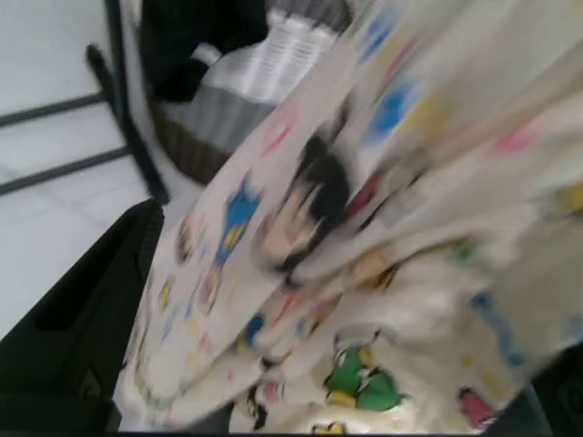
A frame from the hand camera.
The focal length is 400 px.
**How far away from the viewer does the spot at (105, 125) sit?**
84.1cm.

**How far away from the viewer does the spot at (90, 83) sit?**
86.5cm.

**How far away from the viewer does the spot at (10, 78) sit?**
81.0cm.

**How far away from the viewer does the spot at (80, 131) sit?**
81.7cm.

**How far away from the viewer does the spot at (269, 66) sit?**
53.1cm.

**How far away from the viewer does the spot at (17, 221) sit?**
71.5cm.

